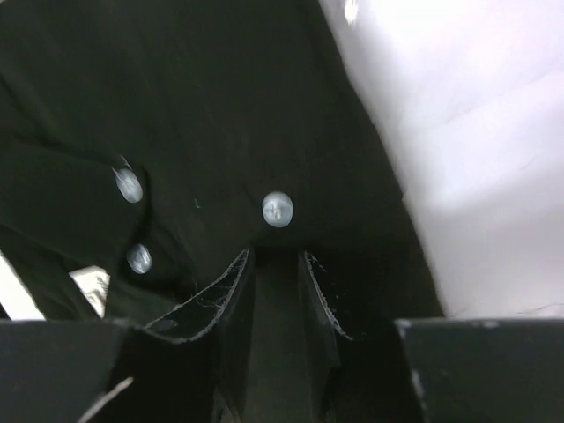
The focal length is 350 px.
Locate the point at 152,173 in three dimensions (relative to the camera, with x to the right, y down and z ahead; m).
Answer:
(-0.057, -0.017, 0.153)

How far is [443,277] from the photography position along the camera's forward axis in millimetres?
144

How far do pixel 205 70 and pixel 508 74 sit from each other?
4.13 inches

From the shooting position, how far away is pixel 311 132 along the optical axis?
0.12 meters

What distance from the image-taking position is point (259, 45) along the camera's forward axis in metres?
0.12

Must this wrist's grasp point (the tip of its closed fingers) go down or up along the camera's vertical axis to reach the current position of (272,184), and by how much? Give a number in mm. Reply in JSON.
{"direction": "up", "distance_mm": 32}

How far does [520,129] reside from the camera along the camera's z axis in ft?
0.39

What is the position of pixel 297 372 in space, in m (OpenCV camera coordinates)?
(0.009, 0.080, 0.172)

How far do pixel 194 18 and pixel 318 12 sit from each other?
0.04 metres

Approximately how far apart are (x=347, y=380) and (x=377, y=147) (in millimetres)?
86

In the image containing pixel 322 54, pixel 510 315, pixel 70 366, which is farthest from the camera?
pixel 510 315

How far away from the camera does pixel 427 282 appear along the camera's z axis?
137 millimetres

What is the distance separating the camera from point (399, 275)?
0.454ft

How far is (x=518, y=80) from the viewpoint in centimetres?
11.3

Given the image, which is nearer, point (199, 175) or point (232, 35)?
point (232, 35)

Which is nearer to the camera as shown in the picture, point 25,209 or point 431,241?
point 431,241

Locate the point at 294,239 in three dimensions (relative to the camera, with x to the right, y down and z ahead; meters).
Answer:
(0.006, 0.011, 0.143)

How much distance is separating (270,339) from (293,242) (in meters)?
0.06

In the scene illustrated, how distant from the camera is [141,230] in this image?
165 mm

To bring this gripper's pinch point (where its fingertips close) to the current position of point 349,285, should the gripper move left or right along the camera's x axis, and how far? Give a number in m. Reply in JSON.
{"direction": "right", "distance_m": 0.031}

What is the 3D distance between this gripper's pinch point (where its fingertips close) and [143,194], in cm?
6.7

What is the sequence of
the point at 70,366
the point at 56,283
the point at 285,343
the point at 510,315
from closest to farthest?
the point at 70,366, the point at 510,315, the point at 285,343, the point at 56,283

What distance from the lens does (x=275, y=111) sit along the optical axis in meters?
0.13

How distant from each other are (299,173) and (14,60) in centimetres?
13.9

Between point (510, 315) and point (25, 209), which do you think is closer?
point (510, 315)

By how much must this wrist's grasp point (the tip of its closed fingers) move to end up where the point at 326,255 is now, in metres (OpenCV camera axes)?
(0.021, -0.003, -0.007)
